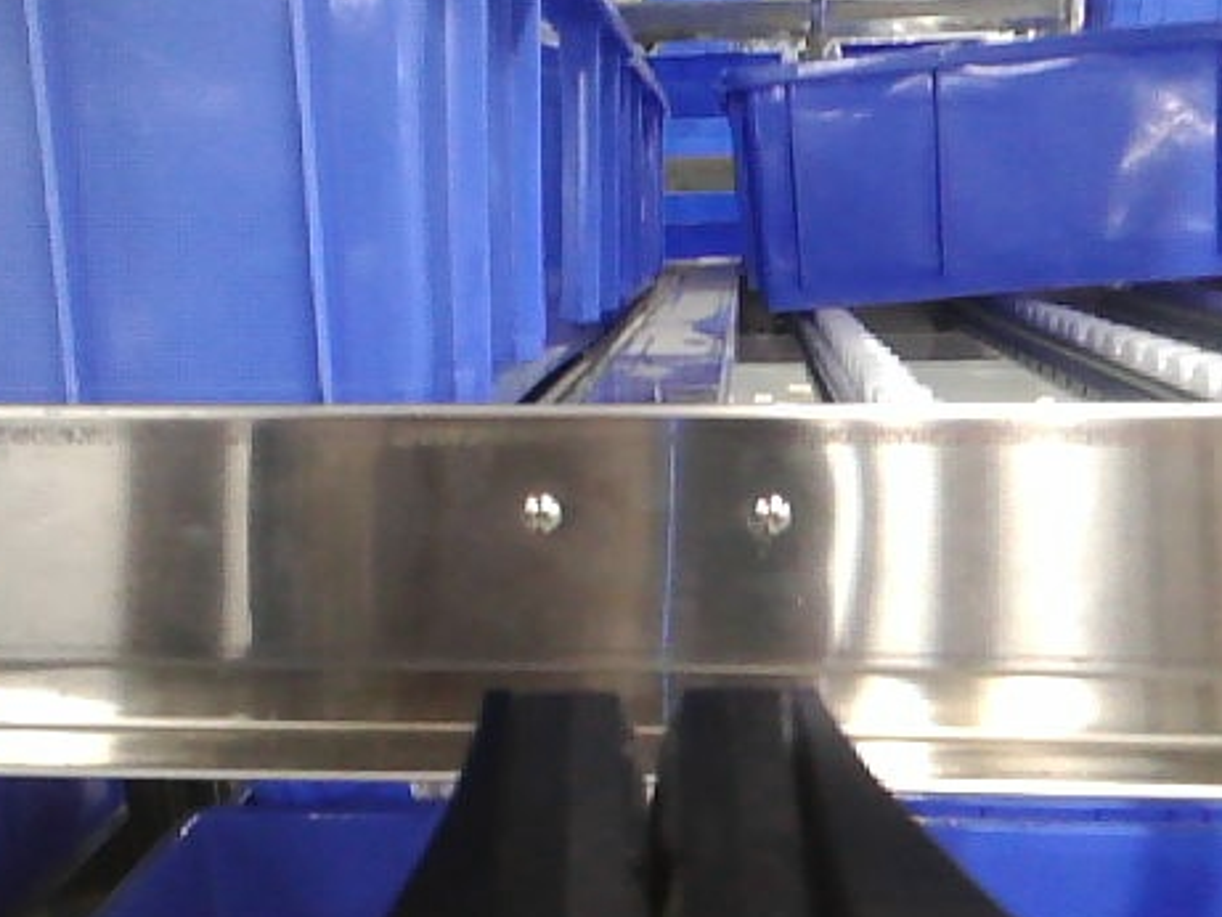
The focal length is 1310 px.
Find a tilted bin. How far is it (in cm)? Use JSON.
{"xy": [1066, 152], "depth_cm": 89.8}
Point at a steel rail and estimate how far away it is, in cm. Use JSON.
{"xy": [642, 560], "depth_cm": 32.3}
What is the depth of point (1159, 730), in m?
0.33
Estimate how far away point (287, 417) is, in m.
0.32
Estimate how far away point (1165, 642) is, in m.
0.32
